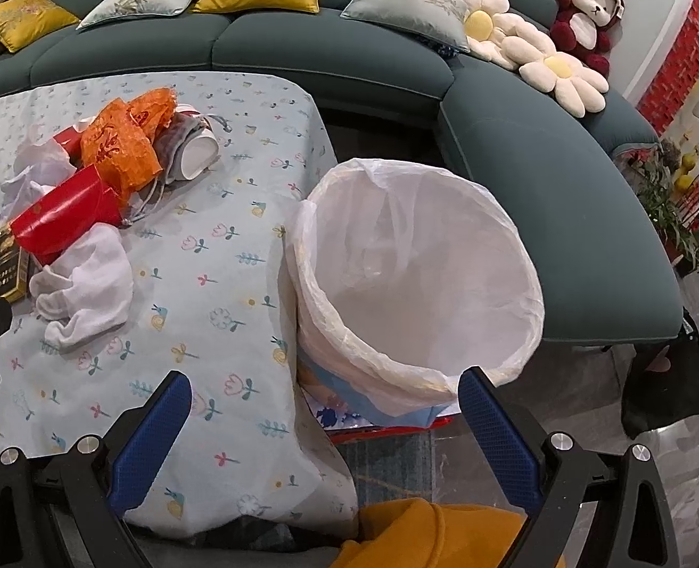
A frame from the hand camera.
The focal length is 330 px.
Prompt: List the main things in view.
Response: Sofa, cushions, plush toys, covered table, crumpled wrappers, lined bin, gripper, plant

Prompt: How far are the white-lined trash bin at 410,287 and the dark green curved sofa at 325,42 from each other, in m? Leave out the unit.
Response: 0.733

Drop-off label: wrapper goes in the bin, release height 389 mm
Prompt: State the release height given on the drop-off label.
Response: The release height on the label is 389 mm.

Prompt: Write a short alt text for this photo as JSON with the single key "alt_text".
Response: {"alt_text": "A robot gripper in front of a lined bin, beside a table with a floral cloth and crumpled items, with a large sofa behind."}

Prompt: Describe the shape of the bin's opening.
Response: The bin's opening is round.

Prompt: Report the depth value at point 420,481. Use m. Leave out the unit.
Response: 0.603

